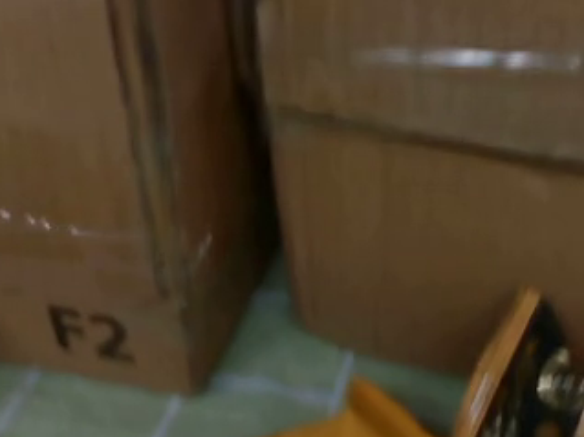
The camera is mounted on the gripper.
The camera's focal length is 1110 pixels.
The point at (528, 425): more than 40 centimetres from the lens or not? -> Nope.
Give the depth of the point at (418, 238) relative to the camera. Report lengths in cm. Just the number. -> 30.6
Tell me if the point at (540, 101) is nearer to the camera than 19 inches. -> Yep.
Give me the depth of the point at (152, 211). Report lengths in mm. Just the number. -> 293
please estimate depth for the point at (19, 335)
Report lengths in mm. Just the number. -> 346
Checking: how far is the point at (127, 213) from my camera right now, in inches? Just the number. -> 11.5
